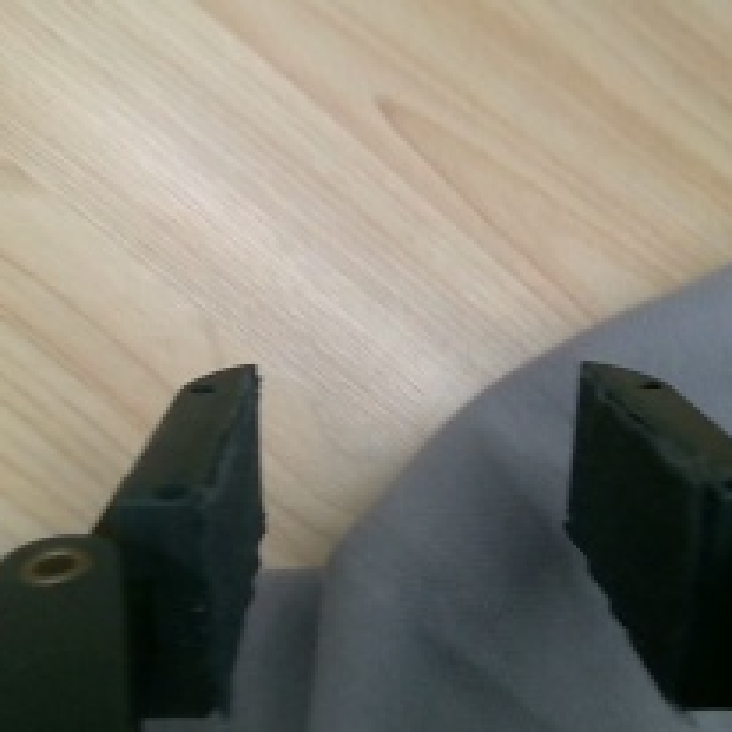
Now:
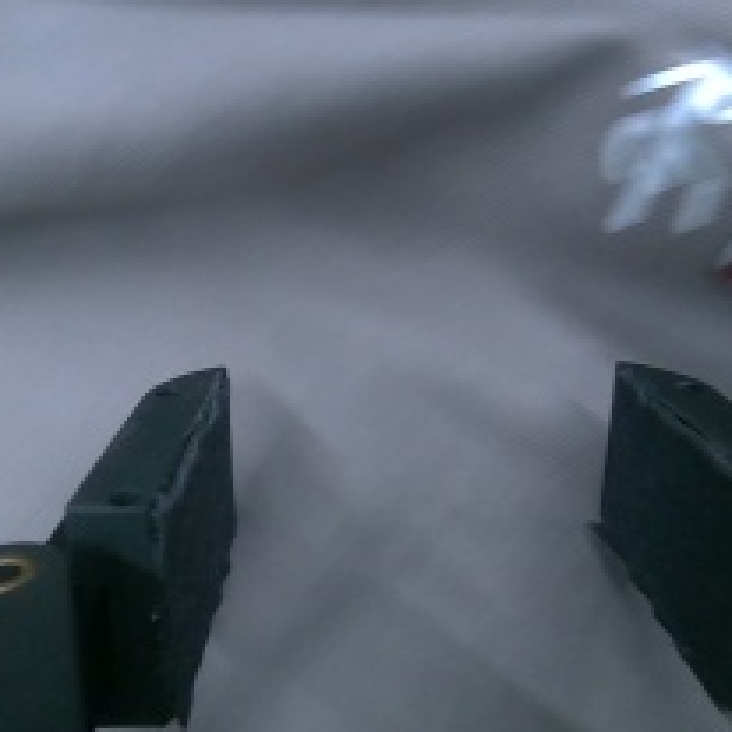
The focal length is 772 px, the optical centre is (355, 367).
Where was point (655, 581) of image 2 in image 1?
on the gripper
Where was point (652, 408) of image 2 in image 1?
on the gripper
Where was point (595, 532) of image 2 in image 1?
moved
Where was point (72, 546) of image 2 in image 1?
on the gripper
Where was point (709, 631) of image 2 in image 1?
on the gripper
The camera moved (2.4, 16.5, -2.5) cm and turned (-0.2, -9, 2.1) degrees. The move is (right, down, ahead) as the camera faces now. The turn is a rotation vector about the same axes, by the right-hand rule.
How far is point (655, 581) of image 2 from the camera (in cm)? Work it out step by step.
Match in image 1: it moves with the camera, so can't triangulate
Depth by eye ≈ 8.6 cm
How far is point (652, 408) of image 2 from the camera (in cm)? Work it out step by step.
Match in image 1: it moves with the camera, so can't triangulate
Depth by eye ≈ 8.7 cm
